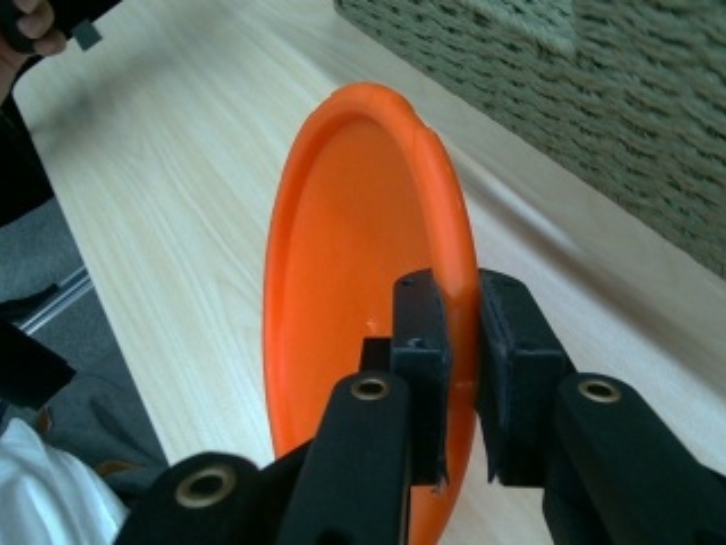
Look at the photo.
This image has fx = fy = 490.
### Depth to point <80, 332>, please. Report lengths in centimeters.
129.2

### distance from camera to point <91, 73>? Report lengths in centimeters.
46.5

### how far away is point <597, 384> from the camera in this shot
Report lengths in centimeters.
6.7

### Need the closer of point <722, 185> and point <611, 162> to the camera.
point <722, 185>

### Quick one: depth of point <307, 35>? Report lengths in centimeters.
37.8

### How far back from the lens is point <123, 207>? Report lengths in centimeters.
36.4

